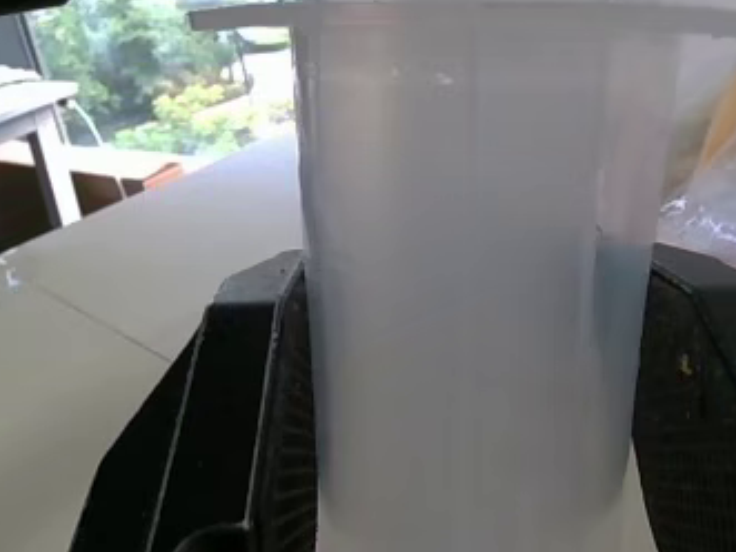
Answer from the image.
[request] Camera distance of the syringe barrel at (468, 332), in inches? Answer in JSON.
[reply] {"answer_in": 3.2}
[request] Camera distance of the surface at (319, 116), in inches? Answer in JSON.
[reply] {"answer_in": 3.1}
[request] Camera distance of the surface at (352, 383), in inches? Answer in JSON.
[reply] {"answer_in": 3.4}
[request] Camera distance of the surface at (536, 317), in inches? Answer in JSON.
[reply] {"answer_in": 3.1}
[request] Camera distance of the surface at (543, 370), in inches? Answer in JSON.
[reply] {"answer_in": 3.2}
